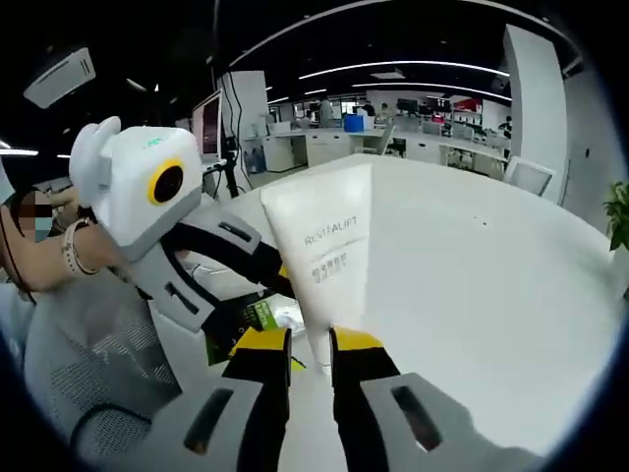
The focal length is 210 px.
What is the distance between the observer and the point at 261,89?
3.657 metres

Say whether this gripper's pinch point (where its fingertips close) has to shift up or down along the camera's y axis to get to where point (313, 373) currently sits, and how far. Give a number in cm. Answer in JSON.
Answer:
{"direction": "down", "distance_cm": 8.3}

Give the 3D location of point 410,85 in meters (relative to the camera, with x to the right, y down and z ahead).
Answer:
(2.588, -3.970, 3.909)

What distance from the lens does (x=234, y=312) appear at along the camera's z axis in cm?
25.0

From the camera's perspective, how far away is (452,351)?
163mm

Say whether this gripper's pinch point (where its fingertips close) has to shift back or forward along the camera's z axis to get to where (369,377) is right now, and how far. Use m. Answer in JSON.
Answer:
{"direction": "back", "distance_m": 0.066}

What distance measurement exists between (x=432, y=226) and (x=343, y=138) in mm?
2471

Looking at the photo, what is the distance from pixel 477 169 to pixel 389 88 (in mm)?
3212

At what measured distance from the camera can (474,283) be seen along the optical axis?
235 millimetres

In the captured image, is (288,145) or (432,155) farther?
(288,145)

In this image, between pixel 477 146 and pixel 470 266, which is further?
pixel 477 146

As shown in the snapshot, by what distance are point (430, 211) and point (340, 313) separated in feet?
1.398

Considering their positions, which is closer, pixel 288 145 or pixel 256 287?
pixel 256 287

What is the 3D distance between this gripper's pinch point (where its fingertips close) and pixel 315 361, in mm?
97

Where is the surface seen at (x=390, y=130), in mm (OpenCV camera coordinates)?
(819, -1100, 1844)

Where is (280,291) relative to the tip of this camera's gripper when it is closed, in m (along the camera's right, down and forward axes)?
(-0.035, -0.014, 0.022)

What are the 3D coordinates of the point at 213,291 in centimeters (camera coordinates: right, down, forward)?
(-15.4, 8.7, 29.1)

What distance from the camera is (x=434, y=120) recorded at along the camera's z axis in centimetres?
340.9

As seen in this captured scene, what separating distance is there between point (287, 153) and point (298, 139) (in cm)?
34.6

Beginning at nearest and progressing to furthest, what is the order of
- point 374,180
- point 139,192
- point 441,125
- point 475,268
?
point 139,192
point 475,268
point 374,180
point 441,125

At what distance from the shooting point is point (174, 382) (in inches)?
6.20

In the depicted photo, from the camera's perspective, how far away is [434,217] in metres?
0.411

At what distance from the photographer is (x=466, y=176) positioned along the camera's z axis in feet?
2.243

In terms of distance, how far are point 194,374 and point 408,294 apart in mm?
288

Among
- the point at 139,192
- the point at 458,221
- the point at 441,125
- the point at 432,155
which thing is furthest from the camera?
the point at 441,125

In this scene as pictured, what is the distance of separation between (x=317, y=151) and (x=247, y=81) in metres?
2.715

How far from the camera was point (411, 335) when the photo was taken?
0.640 ft
